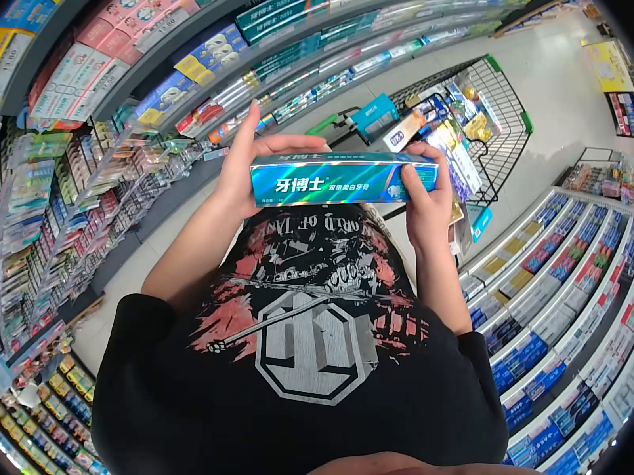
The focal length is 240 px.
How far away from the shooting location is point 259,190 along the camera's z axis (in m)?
0.276

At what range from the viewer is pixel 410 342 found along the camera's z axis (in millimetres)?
207

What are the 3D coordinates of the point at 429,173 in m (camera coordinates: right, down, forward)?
(0.144, -0.080, 0.279)

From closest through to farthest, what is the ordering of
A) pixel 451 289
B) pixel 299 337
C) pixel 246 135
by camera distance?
pixel 299 337, pixel 246 135, pixel 451 289

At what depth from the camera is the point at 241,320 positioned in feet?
0.648

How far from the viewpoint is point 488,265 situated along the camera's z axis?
55.52 inches

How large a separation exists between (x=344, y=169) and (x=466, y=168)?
46.7cm

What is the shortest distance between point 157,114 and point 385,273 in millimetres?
607

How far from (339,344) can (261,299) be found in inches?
3.30

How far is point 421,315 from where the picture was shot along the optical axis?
23.8 centimetres

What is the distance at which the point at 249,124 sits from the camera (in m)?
0.242

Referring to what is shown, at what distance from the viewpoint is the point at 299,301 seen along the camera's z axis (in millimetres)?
232

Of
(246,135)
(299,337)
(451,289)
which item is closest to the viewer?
(299,337)

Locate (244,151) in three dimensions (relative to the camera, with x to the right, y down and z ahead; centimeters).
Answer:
(-7.9, -9.5, 24.9)

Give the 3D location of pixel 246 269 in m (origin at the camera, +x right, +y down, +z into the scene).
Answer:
(-0.087, 0.040, 0.290)

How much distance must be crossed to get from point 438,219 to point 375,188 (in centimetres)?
9.0

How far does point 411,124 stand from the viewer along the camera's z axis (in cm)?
52.6

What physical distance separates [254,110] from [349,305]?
0.769 ft

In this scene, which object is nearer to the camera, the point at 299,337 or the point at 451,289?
the point at 299,337

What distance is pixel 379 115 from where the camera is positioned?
51.9 cm

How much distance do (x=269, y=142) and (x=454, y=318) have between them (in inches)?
14.46
